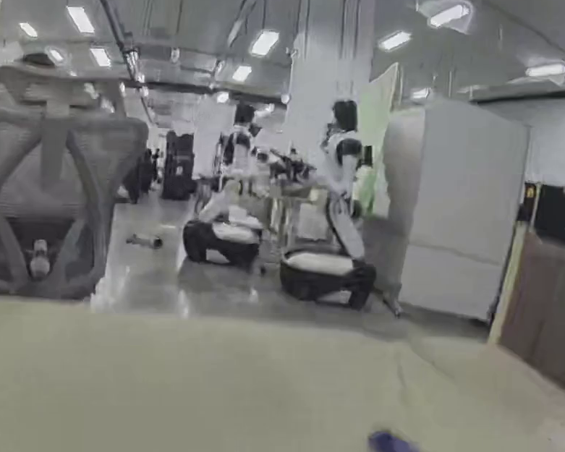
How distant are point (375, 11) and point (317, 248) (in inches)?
185.66

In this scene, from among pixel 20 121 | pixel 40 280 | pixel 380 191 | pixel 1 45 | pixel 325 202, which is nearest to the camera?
pixel 20 121

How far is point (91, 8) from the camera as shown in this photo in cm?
600.5

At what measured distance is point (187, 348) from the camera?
72.4 cm

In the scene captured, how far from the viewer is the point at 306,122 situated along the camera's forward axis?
5.756 meters

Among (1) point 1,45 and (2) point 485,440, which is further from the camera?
(1) point 1,45

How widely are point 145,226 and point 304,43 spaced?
3408mm

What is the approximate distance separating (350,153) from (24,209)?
231.5cm

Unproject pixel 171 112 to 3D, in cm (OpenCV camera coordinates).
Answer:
(-184.7, -205.4, 700.3)

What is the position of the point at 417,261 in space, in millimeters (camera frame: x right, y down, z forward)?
(1084, 244, 3230)

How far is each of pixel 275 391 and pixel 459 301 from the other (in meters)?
3.085

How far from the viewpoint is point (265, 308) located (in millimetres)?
2669

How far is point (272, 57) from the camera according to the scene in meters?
6.914

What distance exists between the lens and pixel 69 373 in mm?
534

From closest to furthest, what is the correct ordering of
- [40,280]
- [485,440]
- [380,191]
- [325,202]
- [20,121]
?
1. [485,440]
2. [20,121]
3. [40,280]
4. [325,202]
5. [380,191]

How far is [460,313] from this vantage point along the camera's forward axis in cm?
331.8

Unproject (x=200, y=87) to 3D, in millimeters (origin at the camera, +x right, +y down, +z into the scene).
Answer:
(-1309, -2447, 6952)

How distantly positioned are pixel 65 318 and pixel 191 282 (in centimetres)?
226.5

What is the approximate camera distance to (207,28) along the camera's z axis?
695.2 cm

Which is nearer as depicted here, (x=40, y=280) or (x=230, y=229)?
(x=40, y=280)

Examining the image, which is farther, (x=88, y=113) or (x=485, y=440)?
(x=88, y=113)

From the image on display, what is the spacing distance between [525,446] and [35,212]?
1.316 m

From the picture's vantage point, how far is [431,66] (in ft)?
23.112
